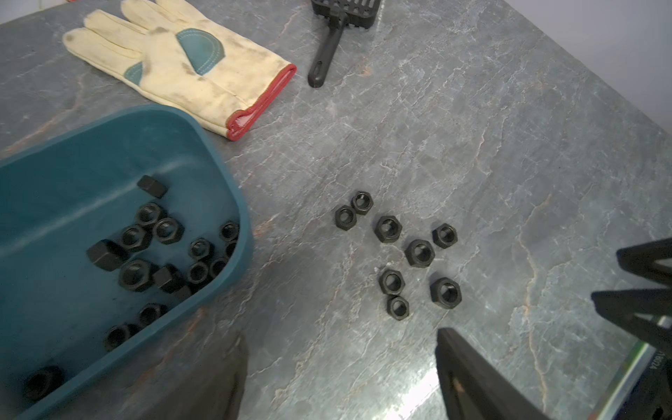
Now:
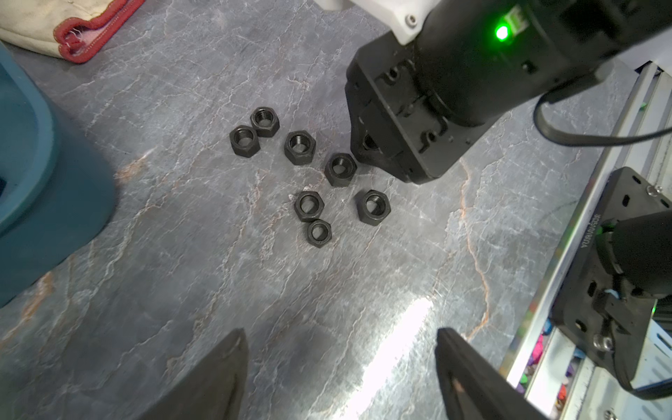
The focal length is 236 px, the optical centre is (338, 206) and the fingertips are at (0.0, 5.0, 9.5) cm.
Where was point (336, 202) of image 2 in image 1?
[412, 280]
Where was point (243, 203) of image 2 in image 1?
[339, 269]
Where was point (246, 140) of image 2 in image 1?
[345, 215]
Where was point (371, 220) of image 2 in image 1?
[443, 305]
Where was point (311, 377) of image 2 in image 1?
out of view
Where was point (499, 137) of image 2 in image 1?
[569, 239]
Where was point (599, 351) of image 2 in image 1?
out of view
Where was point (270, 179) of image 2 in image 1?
[361, 251]
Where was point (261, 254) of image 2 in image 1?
[350, 316]
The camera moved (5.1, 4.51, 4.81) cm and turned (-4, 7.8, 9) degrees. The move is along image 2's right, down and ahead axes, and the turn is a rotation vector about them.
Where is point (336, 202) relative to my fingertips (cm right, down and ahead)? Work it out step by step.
Same point in image 1: (412, 280)
Lens distortion: small
Corrected for the turn = (412, 280) rotated by (4, -7.8, -9) degrees = (386, 251)
Parallax in x = 386 - 336 = 50 px
Pixels from centre = 386 - 338 = 48 px
Depth = (focal length * move right - pixels from centre * move ahead) / parallax = (236 * 5.1 - 48 * 4.81) / 50 = (1203.6 - 230.88) / 50 = 972.72 / 50 = 19.5 cm
Right of the camera = (x - centre x) * depth / focal length = (336 - 338) * 19.5 / 236 = -0.2 cm
Down from the camera = (y - centre y) * depth / focal length = (202 - 206) * 19.5 / 236 = -0.3 cm
From the fingertips = (right, down, depth) - fingertips = (-0.2, -0.3, 19.5) - (0.0, 5.0, 9.5) = (-0.2, -5.3, 10.0) cm
Would closing now pinch that exact spot? no
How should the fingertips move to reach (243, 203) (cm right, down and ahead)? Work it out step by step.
Same point in image 1: (339, 269)
Lens distortion: small
Corrected for the turn = (339, 269) rotated by (4, -7.8, -9) degrees = (316, 254)
Parallax in x = 316 - 243 = 73 px
Pixels from centre = 316 - 338 = -22 px
Depth = (focal length * move right - pixels from centre * move ahead) / parallax = (236 * 5.1 - (-22) * 4.81) / 73 = (1203.6 - (-105.82)) / 73 = 1309.42 / 73 = 17.9 cm
Right of the camera = (x - centre x) * depth / focal length = (243 - 338) * 17.9 / 236 = -7.2 cm
Down from the camera = (y - centre y) * depth / focal length = (203 - 206) * 17.9 / 236 = -0.2 cm
From the fingertips = (right, down, depth) - fingertips = (-7.2, -0.2, 17.9) - (0.0, 5.0, 9.5) = (-7.2, -5.2, 8.4) cm
Would closing now pinch that exact spot? no
